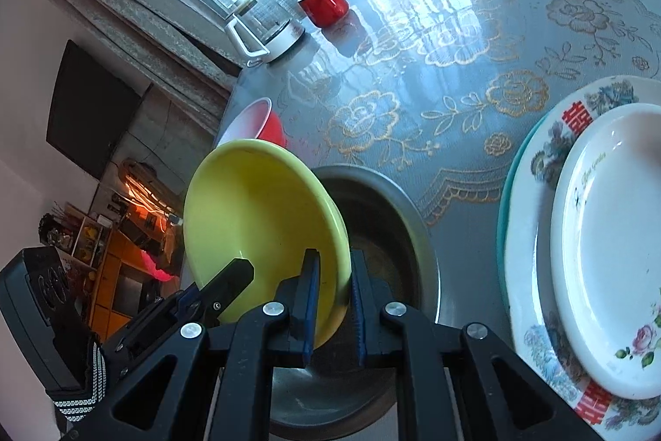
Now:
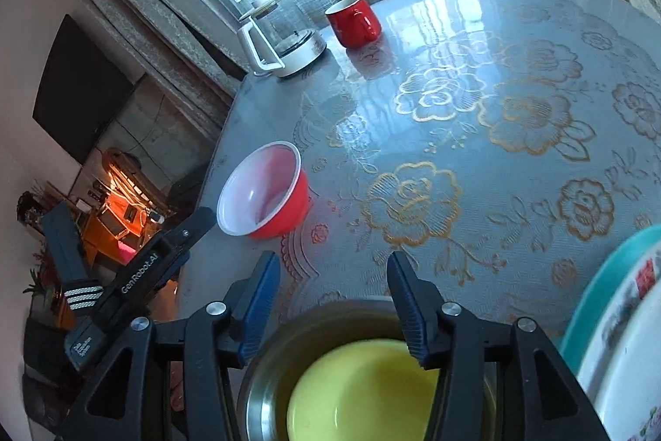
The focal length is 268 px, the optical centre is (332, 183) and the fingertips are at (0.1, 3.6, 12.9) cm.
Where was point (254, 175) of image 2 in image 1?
[241, 132]
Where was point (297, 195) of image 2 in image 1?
[270, 133]
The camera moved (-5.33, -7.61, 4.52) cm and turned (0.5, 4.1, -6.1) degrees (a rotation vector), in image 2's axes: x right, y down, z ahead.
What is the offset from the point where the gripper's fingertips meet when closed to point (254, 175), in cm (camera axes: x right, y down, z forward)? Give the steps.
Same point in image 1: (241, 132)
Lens distortion: too large to triangulate
Depth ≈ 31.1 cm
Right of the camera ≈ -9.4 cm
Down from the camera ≈ -1.0 cm
Offset = (right, down, depth) - fingertips = (-9.4, -1.0, 31.1) - (0.1, 3.6, 12.9) = (-9.5, -4.6, 18.2) cm
Between the fingers? no
